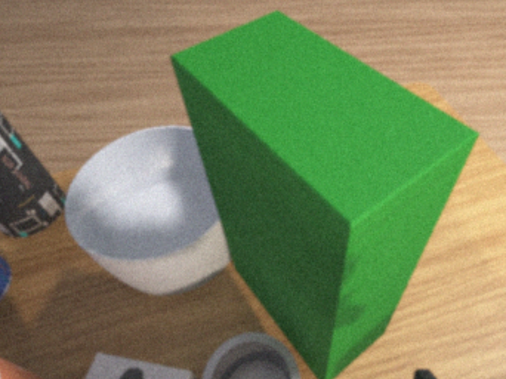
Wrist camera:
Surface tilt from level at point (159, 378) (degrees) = 0
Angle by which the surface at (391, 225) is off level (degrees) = 90
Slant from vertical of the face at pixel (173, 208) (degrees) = 90
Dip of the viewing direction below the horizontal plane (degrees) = 52
